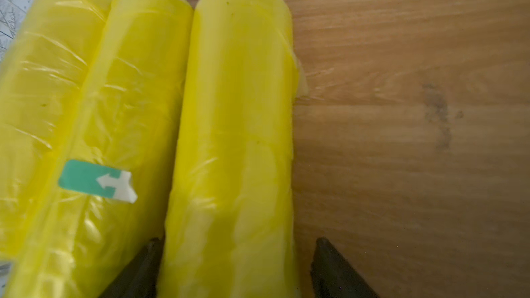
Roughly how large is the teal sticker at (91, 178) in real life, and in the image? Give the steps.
True span ≈ 2.4 cm
Edge pixels: (62, 172), (132, 188)
Span in the image = √((132 - 62)² + (188 - 172)²) = 72 px
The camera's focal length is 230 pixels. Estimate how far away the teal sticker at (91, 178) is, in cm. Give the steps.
Distance = focal length · true span / span in the image = 230 · 2.4 / 72 = 7.7 cm
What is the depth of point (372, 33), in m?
0.12
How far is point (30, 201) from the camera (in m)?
0.10
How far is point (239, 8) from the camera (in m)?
0.09
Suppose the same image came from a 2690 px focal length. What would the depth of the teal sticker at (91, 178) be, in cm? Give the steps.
Distance = focal length · true span / span in the image = 2690 · 2.4 / 72 = 89.7 cm
